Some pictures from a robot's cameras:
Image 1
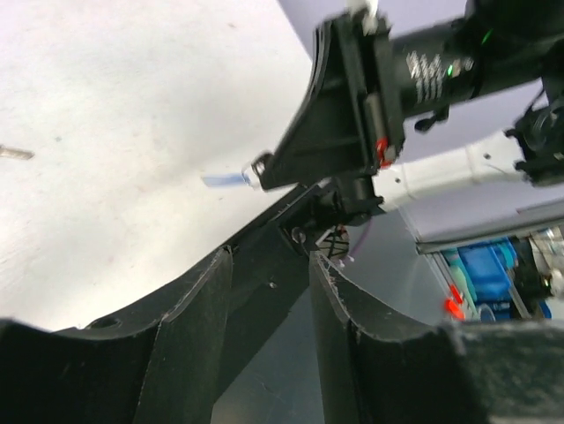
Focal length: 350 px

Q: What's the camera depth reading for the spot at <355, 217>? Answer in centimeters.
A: 58.3 centimeters
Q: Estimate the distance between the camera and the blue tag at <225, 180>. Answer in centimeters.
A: 53.2 centimeters
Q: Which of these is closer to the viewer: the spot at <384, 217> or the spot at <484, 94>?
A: The spot at <484, 94>
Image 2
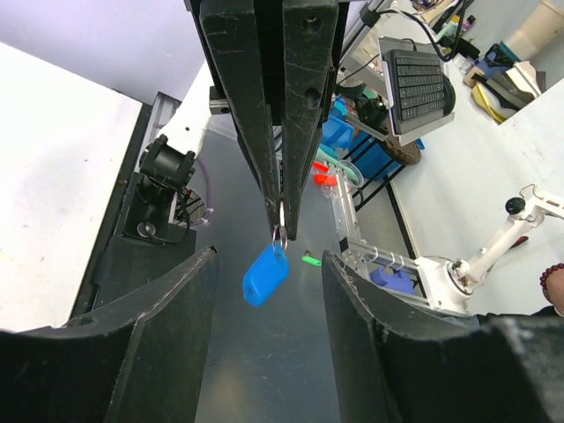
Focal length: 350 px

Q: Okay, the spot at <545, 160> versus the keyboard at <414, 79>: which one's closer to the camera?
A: The keyboard at <414, 79>
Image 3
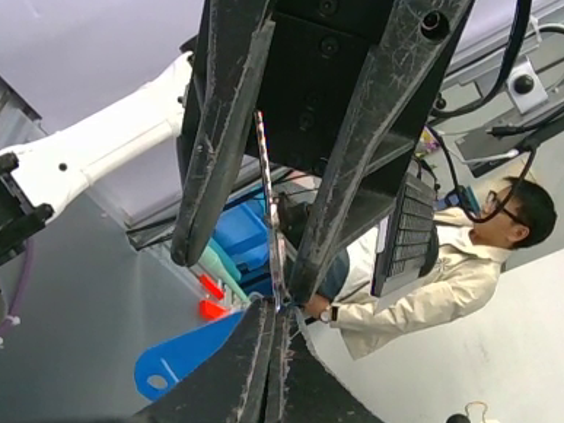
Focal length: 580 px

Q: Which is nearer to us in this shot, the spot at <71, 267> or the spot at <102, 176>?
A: The spot at <102, 176>
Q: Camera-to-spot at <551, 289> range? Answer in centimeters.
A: 235.7 centimeters
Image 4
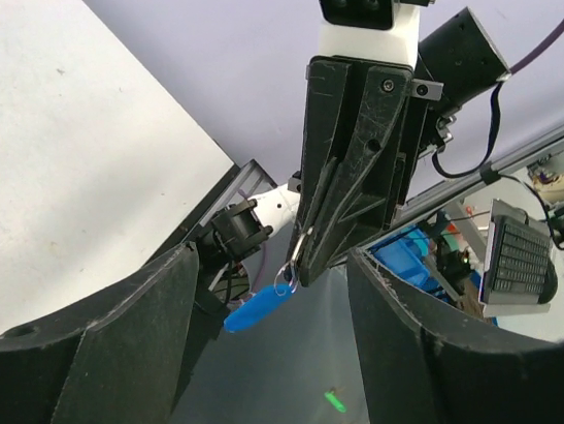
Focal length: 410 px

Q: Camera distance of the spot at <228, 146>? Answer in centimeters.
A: 91.6 centimeters
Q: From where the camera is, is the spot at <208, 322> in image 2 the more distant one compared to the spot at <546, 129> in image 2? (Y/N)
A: N
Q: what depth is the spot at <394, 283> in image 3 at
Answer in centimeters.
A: 70.1 centimeters
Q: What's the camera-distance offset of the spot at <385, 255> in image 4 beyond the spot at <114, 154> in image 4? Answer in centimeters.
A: 47.6 centimeters
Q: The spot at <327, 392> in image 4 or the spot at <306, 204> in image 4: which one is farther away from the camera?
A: The spot at <327, 392> in image 4
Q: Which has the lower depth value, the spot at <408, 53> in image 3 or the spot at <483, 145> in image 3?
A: The spot at <408, 53> in image 3
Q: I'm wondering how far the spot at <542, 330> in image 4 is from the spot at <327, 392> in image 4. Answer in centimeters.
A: 215.9 centimeters
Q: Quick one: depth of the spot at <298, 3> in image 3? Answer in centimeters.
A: 17.9 centimeters
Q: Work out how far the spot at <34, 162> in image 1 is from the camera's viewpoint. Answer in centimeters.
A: 38.4 centimeters
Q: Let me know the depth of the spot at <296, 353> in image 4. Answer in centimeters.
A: 74.6 centimeters
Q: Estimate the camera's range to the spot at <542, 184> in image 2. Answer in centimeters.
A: 196.8 centimeters
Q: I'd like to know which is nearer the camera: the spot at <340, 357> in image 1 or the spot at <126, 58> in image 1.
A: The spot at <340, 357> in image 1
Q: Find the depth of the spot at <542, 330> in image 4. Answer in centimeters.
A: 233.3 centimeters
